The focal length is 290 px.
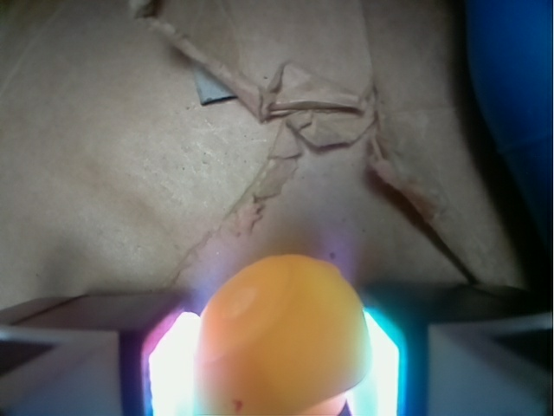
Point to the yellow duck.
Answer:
[280,334]

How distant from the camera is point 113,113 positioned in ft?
0.20

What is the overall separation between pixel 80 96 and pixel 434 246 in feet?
0.28

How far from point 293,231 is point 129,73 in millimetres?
50

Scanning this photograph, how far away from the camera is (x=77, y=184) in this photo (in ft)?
0.20

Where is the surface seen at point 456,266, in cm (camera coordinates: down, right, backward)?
(1.2, 4.2, -6.0)

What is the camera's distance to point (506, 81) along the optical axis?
0.04m

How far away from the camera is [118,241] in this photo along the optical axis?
61mm

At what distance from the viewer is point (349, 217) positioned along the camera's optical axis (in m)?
0.06

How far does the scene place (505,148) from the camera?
0.166 ft

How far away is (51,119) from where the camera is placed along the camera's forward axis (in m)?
0.06

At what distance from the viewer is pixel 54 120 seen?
61mm

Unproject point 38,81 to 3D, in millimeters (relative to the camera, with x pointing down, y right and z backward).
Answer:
(-30, -52, -61)

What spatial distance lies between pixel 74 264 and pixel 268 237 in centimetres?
4.4

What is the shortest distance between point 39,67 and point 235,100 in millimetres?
47
